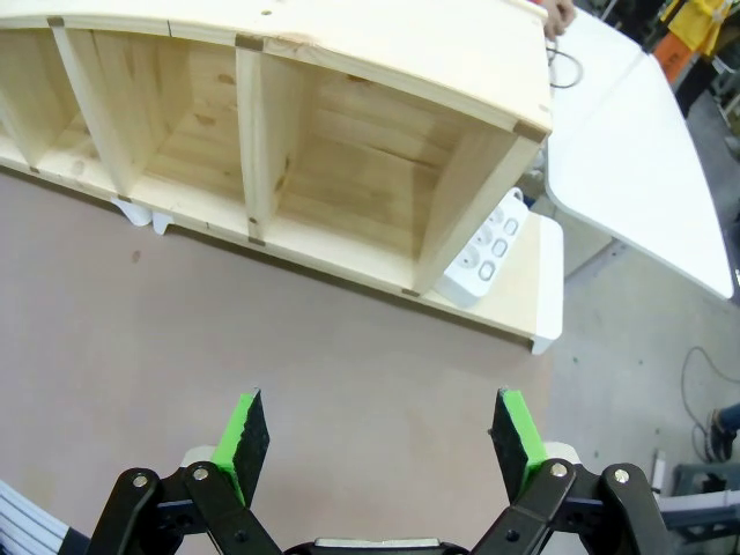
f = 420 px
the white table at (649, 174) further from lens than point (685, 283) no
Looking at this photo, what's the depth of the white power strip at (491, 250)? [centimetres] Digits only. 50.1
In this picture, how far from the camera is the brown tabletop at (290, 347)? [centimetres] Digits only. 48.4
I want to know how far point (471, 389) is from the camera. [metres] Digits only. 0.511
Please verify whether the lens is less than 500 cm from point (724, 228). yes
